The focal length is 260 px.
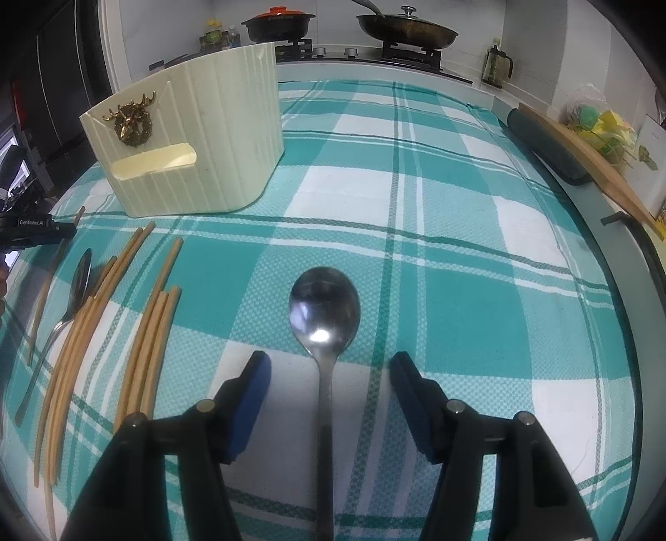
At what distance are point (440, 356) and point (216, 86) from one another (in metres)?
0.198

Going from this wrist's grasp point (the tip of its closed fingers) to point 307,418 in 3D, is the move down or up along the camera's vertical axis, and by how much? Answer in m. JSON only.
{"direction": "down", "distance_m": 0.023}

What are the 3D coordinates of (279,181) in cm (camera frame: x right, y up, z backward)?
(-4.3, 9.3, -20.7)

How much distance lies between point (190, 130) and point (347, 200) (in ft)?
0.415

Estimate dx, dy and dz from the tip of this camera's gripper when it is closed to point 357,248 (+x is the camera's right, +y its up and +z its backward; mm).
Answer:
(17, 62, -32)

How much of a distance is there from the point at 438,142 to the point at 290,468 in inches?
13.84

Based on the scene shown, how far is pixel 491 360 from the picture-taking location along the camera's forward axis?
117mm

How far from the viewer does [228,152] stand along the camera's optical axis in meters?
0.145

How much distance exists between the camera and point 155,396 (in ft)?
0.350

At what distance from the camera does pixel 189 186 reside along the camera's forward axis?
0.529ft

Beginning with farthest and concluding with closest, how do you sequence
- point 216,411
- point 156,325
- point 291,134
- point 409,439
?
point 291,134 → point 156,325 → point 409,439 → point 216,411

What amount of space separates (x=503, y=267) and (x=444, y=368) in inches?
3.69

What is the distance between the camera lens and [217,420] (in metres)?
0.069

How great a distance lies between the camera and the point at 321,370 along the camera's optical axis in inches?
4.63

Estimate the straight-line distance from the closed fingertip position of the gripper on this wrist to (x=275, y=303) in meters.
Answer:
0.042

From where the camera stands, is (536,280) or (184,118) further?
(536,280)

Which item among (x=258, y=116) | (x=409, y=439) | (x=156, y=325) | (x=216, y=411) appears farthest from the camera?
(x=258, y=116)

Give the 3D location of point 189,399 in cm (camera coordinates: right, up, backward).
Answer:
(-7.1, -5.7, -10.8)

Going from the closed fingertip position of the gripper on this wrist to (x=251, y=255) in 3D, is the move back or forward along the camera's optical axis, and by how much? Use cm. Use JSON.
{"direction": "forward", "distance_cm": 3.0}

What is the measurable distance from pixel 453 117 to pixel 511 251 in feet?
1.117

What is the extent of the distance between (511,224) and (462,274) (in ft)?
0.307

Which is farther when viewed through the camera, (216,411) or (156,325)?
(156,325)

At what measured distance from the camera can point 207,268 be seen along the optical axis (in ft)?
0.505

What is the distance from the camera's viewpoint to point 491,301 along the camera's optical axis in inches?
5.43

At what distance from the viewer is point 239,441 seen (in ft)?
0.227

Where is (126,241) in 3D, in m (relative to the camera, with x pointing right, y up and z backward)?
(-0.180, 0.042, -0.173)

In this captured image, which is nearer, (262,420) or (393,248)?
(262,420)
